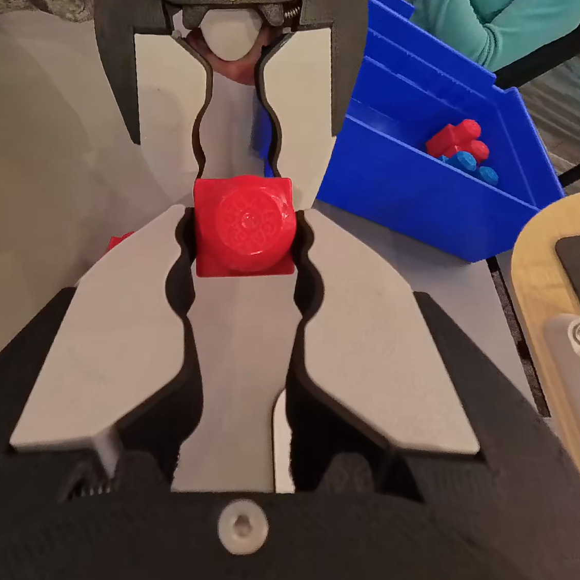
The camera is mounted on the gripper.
what depth is the spot at pixel (222, 202) at -> about 0.107 meters
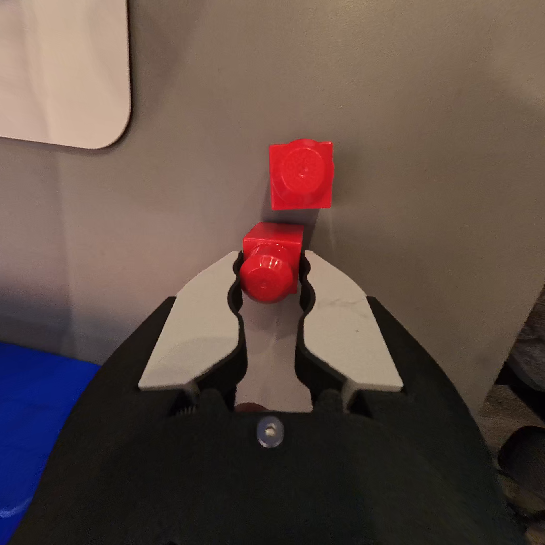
what depth is the spot at pixel (514, 420) at -> about 1.117 meters
